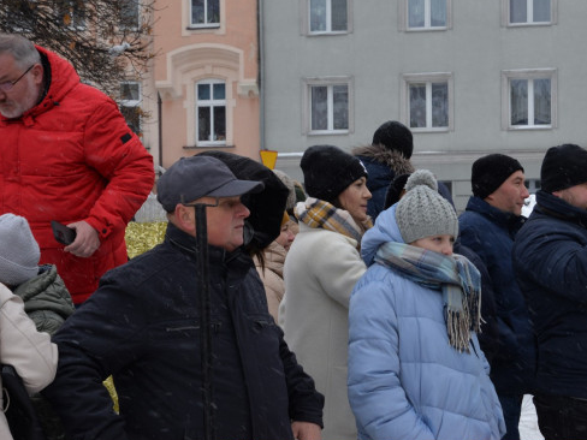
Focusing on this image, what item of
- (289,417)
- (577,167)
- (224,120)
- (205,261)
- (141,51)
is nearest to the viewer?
(205,261)

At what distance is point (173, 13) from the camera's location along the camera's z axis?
112 ft

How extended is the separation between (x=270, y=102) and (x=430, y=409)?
29508 millimetres

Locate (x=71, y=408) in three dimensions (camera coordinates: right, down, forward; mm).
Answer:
(-650, 554, 3455)

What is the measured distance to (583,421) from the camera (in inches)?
183

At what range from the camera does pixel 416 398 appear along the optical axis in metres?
4.28

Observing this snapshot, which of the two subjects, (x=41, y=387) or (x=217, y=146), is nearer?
(x=41, y=387)

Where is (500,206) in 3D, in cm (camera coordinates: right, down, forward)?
(99, -7, 545)

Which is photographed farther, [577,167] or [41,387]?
[577,167]

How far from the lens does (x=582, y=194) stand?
4766mm

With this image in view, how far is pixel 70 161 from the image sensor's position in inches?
194

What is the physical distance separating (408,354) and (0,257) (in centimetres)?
150

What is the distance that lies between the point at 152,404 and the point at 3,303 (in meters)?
0.54

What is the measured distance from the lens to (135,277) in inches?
141

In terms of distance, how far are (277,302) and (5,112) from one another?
1765mm

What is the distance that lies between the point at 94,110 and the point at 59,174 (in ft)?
1.02

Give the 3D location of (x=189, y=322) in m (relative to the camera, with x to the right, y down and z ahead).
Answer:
(-0.32, 0.32, 3.59)

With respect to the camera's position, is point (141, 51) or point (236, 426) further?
point (141, 51)

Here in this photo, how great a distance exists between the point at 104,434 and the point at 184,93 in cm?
3130

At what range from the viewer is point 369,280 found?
4.43m

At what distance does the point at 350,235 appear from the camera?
495 centimetres

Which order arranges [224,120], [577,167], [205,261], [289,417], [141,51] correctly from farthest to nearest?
[224,120] → [141,51] → [577,167] → [289,417] → [205,261]

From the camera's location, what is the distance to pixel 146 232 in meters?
12.8
